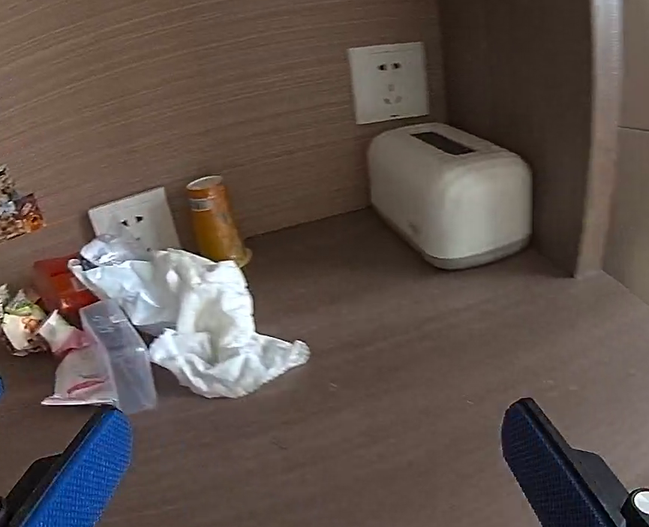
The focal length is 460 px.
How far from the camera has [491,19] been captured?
14.64 inches

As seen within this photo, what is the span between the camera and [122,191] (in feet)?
1.473

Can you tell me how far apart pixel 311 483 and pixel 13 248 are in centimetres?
41.9

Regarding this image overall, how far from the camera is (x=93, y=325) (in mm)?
303

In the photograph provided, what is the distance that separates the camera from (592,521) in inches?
2.50

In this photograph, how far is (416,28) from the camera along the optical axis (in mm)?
455

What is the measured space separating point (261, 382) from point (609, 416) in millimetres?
231

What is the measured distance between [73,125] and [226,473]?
36.2cm

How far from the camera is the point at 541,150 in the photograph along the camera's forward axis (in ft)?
1.208

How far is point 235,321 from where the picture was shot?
1.097 feet

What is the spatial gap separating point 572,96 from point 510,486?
0.286 meters

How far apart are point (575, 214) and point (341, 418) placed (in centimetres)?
25.6

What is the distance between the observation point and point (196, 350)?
0.332m

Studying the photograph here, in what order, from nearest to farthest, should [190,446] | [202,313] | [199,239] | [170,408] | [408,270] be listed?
[190,446] → [170,408] → [202,313] → [408,270] → [199,239]

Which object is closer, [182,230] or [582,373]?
[582,373]

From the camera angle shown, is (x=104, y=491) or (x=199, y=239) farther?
(x=199, y=239)

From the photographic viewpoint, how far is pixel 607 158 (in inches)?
12.40

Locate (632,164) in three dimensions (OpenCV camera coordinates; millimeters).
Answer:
(384, -127, 472)

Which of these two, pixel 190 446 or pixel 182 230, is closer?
pixel 190 446

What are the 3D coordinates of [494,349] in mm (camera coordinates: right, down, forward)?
(122, 61, 310)

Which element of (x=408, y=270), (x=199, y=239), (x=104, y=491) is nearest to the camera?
(x=104, y=491)

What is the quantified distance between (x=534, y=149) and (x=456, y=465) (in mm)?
285

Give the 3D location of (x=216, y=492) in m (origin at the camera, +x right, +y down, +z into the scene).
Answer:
(-0.062, 0.131, 0.237)
